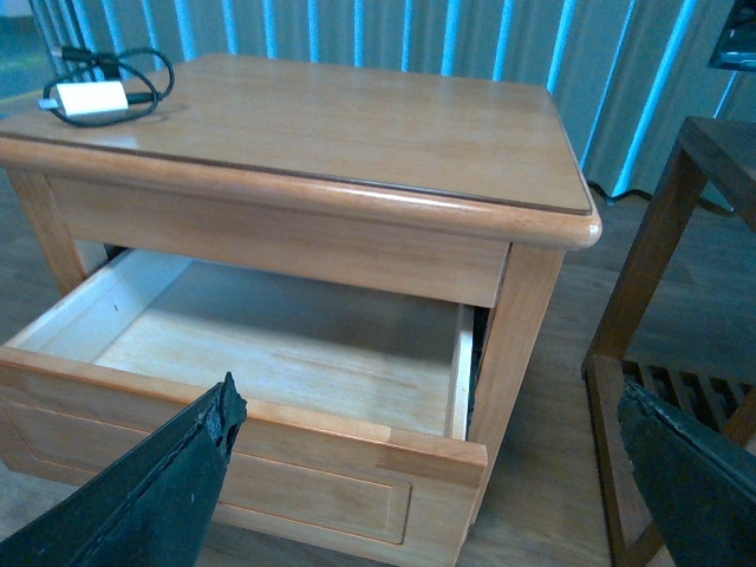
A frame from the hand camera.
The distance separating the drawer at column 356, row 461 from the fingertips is 19.5 centimetres.
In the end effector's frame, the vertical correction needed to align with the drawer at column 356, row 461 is 15.7 centimetres down.
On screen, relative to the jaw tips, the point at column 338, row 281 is higher.
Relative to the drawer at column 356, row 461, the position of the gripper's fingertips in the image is higher.
